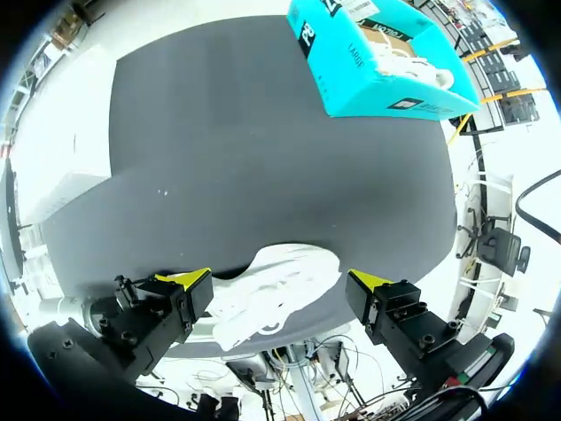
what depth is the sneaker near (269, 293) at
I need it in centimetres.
20.6cm
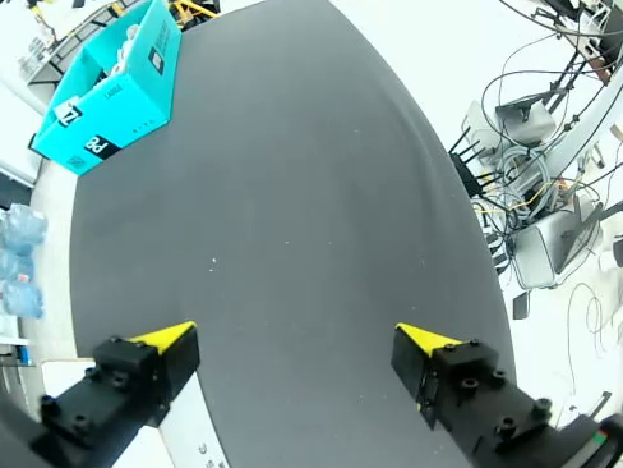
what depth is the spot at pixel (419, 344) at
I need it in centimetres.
8.3cm
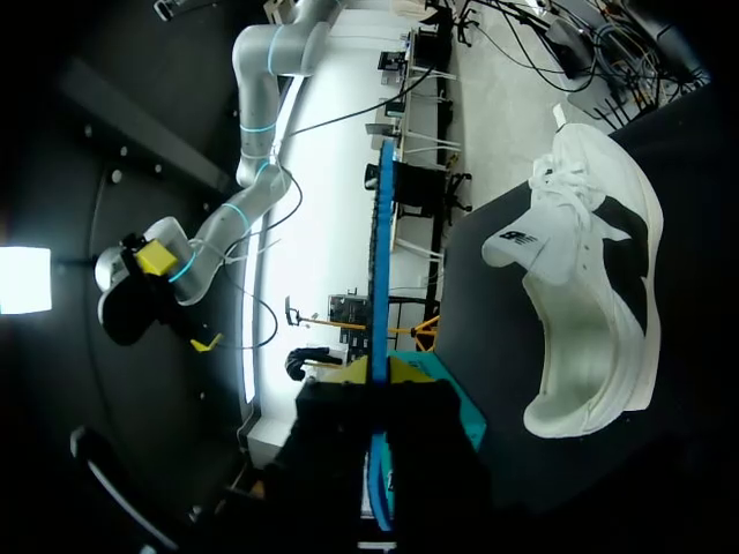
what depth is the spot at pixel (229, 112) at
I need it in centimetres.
262.6cm
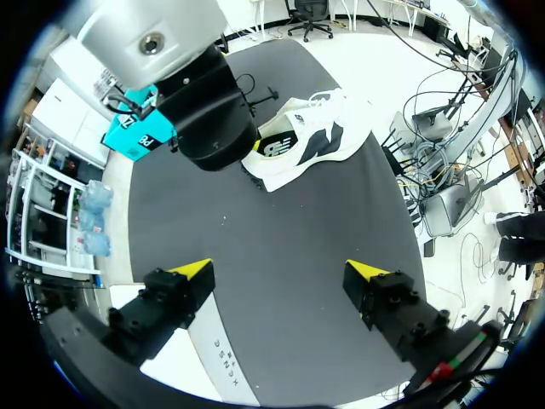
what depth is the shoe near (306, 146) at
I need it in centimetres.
26.9cm
